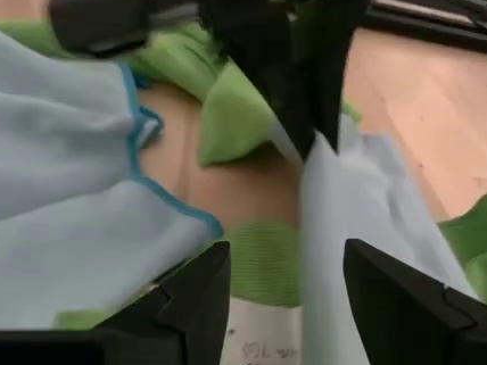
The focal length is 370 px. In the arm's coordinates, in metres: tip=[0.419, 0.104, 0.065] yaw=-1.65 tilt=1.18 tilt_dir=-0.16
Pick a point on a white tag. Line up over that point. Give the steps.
White tag: pixel (263, 341)
Spot straight below the gripper: (244, 353)
Error right in the image ≈ 0.009 m
Error up in the image ≈ 0.006 m
Image right, in the arm's axes = (cos(yaw), sin(yaw)) = (cos(-1.65), sin(-1.65)) = (-0.079, -0.997)
Image up, in the arm's axes = (-sin(yaw), cos(yaw)) = (0.997, -0.079)
Move = error right × image right + error up × image up = 0.009 × (-0.079, -0.997) + 0.006 × (0.997, -0.079) = (0.005, -0.009) m
Goal = tip + move = (0.419, 0.104) + (0.005, -0.009) = (0.424, 0.095) m
Distance to move = √(0.005² + (-0.009)²) = 0.010 m
Lined up already (within 0.02 m)? 0.010 < 0.02, so yes
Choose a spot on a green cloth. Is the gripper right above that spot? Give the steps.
Green cloth: pixel (179, 60)
Spot straight below the gripper: (244, 353)
Error right in the image ≈ -0.060 m
Error up in the image ≈ 0.209 m
Image right, in the arm's axes = (cos(yaw), sin(yaw)) = (cos(-1.65), sin(-1.65)) = (-0.079, -0.997)
Image up, in the arm's axes = (-sin(yaw), cos(yaw)) = (0.997, -0.079)
Move = error right × image right + error up × image up = -0.060 × (-0.079, -0.997) + 0.209 × (0.997, -0.079) = (0.213, 0.043) m
Goal = tip + move = (0.419, 0.104) + (0.213, 0.043) = (0.632, 0.147) m
Distance to move = √(0.213² + 0.043²) = 0.217 m
Lined up (within 0.02 m)? 0.217 ≥ 0.02, so no
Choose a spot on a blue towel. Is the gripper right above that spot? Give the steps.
Blue towel: pixel (35, 230)
Spot straight below the gripper: (244, 353)
Error right in the image ≈ -0.098 m
Error up in the image ≈ 0.040 m
Image right, in the arm's axes = (cos(yaw), sin(yaw)) = (cos(-1.65), sin(-1.65)) = (-0.079, -0.997)
Image up, in the arm's axes = (-sin(yaw), cos(yaw)) = (0.997, -0.079)
Move = error right × image right + error up × image up = -0.098 × (-0.079, -0.997) + 0.040 × (0.997, -0.079) = (0.048, 0.095) m
Goal = tip + move = (0.419, 0.104) + (0.048, 0.095) = (0.467, 0.199) m
Distance to move = √(0.048² + 0.095²) = 0.106 m
Lined up (within 0.02 m)? 0.106 ≥ 0.02, so no
